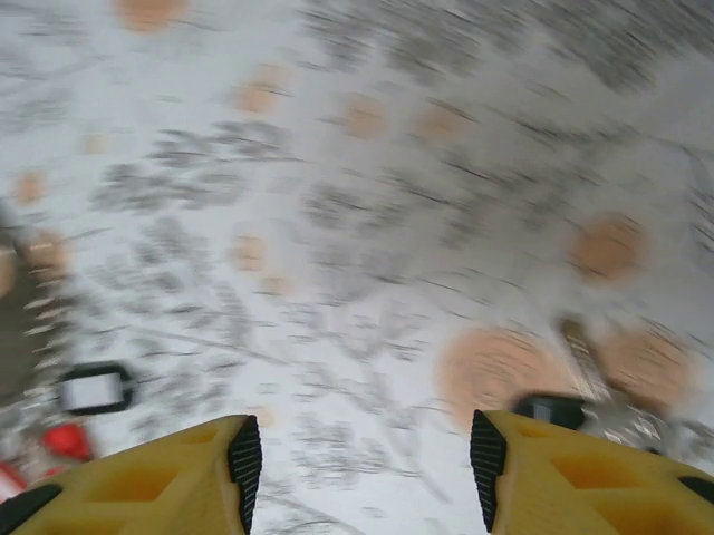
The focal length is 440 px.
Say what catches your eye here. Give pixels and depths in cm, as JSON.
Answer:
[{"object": "black tag", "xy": [98, 390], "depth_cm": 20.9}, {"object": "red tag", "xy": [66, 440], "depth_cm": 21.5}, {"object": "dark-headed key", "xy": [552, 411], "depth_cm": 13.9}]

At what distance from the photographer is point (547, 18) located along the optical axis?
13.7 centimetres

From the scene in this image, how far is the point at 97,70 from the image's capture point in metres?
0.203

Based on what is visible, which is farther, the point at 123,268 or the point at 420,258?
the point at 123,268

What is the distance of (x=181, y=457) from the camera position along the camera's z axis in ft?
0.236

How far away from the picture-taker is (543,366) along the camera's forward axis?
141mm

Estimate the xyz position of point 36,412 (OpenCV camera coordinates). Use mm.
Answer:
(-170, 76, 226)

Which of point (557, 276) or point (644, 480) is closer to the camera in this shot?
point (644, 480)

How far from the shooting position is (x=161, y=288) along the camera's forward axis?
0.194 metres

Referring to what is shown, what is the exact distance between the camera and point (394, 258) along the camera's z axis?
157 millimetres

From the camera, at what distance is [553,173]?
13.8cm

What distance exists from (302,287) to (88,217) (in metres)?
0.119

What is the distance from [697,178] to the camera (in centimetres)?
12.5

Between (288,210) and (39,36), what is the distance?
0.550 ft

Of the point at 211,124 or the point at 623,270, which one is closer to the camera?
the point at 623,270

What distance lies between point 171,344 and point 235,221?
0.064 m

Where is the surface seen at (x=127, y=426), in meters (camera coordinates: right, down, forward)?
(-0.110, 0.075, 0.204)

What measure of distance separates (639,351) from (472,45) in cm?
11.2
